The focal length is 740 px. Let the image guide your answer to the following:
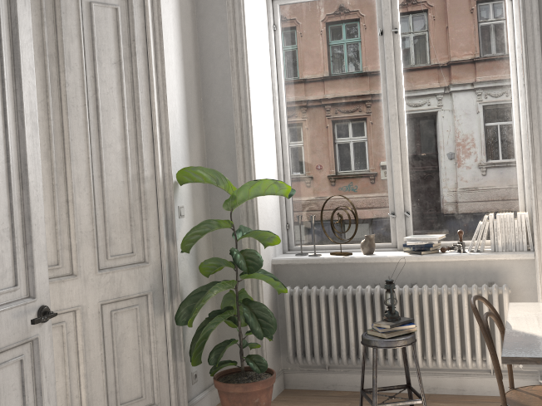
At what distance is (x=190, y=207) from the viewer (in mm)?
4912

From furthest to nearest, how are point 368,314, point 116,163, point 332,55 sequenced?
point 332,55 > point 368,314 > point 116,163

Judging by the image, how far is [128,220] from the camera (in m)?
4.37

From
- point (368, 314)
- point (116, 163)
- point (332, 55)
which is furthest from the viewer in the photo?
point (332, 55)

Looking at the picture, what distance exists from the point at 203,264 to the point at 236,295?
0.32m

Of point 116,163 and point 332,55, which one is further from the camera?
point 332,55

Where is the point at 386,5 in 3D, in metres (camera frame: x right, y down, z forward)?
(0.81, -1.39, 5.12)

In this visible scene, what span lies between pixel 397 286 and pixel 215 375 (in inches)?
51.8

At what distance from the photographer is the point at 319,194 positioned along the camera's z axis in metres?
5.43

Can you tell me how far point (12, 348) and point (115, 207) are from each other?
121cm

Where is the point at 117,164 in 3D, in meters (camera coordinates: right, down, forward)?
(-0.89, -0.22, 4.32)

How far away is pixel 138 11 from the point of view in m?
4.41

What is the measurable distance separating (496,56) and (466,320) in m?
1.79

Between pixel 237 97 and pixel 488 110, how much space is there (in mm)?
1721

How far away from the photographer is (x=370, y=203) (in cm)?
531

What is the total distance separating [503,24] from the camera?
16.1ft

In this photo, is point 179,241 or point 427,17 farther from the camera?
point 427,17

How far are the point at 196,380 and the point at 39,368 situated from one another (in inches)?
63.5

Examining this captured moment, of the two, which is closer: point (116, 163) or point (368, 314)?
point (116, 163)

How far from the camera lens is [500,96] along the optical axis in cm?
495

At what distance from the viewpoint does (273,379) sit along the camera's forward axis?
4.59 m

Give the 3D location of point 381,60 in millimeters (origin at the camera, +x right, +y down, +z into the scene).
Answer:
(790, -1017, 5187)

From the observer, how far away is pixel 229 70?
506cm
